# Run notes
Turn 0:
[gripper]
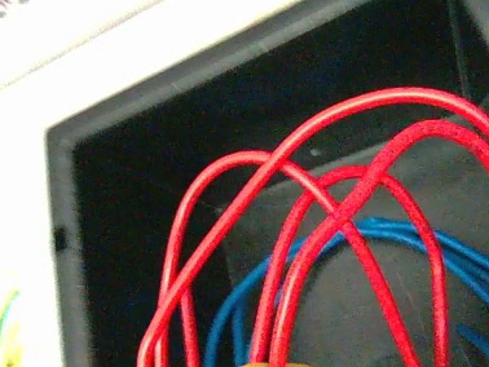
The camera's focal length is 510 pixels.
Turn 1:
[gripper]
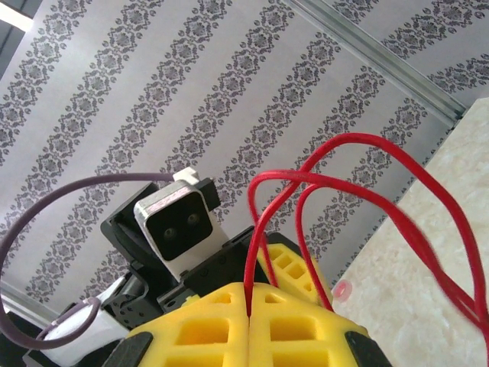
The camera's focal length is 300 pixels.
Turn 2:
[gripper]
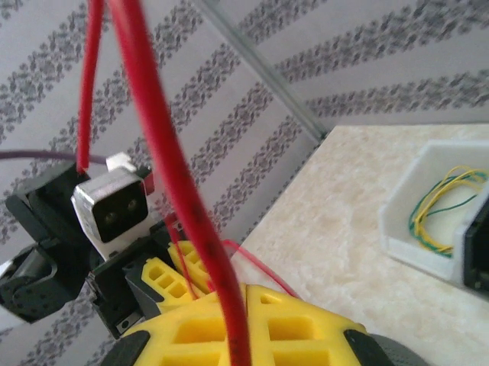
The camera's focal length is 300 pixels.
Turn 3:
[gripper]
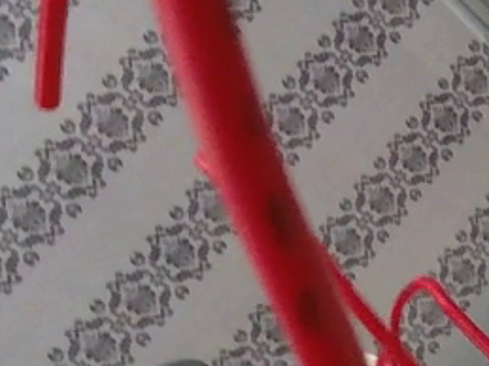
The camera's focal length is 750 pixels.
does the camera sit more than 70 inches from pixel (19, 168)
no
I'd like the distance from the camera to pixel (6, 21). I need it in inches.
29.7
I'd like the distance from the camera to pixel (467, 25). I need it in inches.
32.3
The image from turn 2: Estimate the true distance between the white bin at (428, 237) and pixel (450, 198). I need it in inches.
3.1
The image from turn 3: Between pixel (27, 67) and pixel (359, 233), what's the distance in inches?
14.8
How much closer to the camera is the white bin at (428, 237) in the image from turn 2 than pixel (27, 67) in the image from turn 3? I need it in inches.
13.4
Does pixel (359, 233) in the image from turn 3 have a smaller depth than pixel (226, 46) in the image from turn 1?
no
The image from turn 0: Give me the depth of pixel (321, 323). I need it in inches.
6.7
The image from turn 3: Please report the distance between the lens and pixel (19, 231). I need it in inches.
30.3
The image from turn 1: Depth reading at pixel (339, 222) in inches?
30.5
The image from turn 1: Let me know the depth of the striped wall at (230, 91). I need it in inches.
28.6
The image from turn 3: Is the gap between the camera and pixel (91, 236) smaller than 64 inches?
yes
